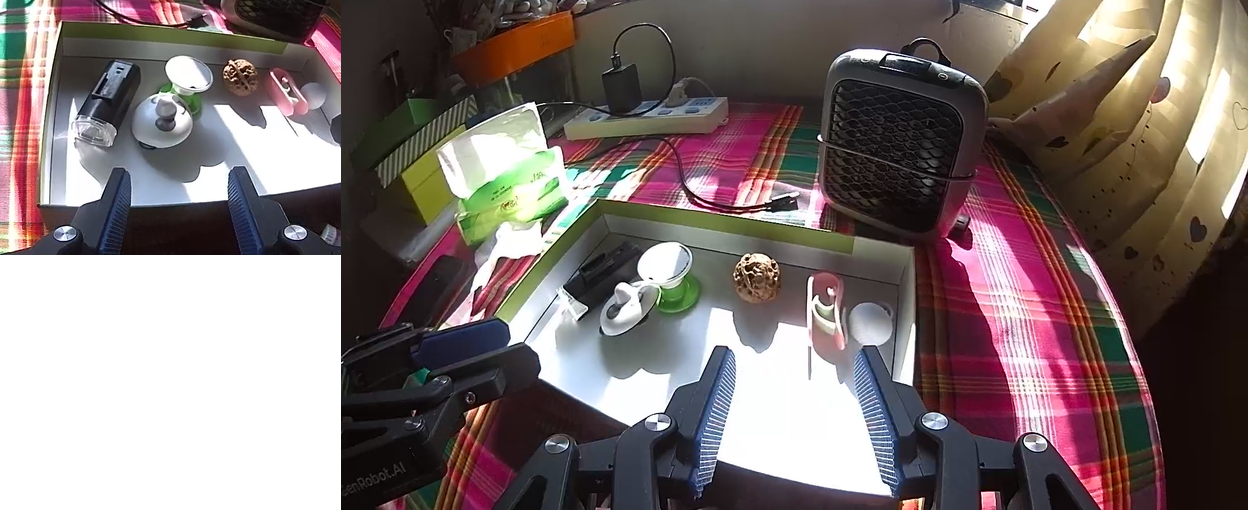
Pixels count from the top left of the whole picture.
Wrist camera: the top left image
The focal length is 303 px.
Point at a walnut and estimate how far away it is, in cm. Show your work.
Position in the image: (240, 77)
Edges: (240, 59), (240, 96)
Size in the image = 96 - 59 = 37 px
True size ≈ 3.0 cm
Distance = focal length · true size / size in the image = 303 · 3.0 / 37 = 24.6 cm
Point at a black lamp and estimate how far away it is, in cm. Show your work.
Position in the image: (107, 103)
Edges: (88, 95), (126, 111)
Size in the image = √((126 - 88)² + (111 - 95)²) = 41 px
True size ≈ 2.7 cm
Distance = focal length · true size / size in the image = 303 · 2.7 / 41 = 20.0 cm
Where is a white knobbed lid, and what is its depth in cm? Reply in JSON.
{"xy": [162, 120], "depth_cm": 18.9}
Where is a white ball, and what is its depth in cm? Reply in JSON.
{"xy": [314, 94], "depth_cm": 25.2}
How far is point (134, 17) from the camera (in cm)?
29.7
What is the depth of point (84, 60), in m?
0.24
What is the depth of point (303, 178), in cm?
20.9
